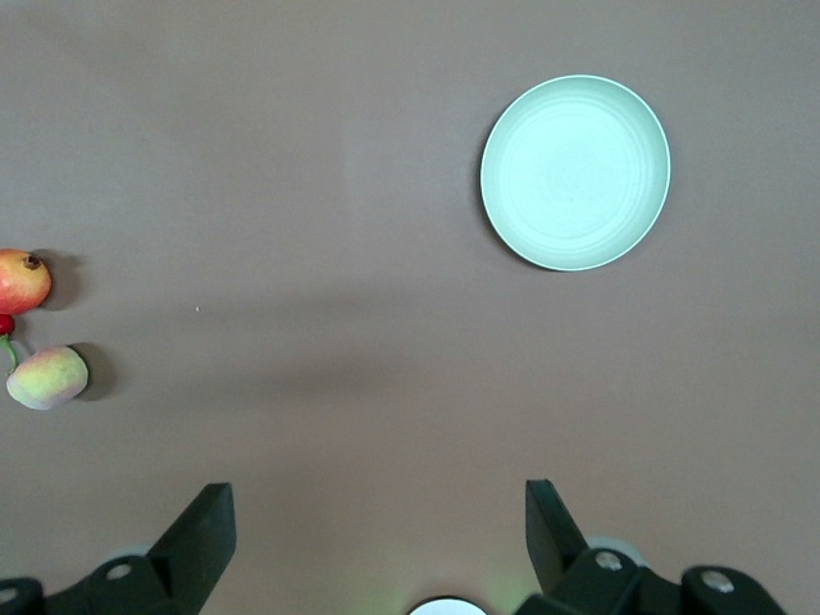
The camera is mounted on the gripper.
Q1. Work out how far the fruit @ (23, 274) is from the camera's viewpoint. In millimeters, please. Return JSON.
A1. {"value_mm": 603}

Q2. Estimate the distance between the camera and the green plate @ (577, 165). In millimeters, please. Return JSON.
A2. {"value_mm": 602}

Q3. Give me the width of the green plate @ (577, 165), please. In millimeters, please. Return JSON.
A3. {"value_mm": 227}

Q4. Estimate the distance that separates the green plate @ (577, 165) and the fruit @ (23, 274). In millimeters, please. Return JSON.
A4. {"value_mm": 691}

